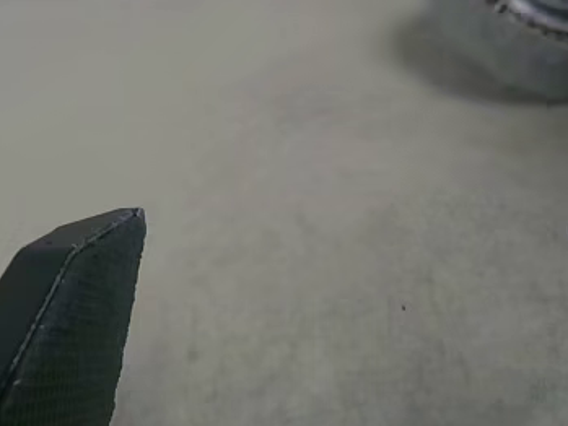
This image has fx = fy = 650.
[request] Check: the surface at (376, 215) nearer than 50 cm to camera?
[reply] yes
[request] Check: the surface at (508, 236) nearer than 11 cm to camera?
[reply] no
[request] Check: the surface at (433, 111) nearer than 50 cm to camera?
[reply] yes
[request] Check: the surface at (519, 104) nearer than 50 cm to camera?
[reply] yes
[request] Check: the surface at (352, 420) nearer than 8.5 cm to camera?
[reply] no
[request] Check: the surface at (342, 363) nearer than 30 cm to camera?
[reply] yes
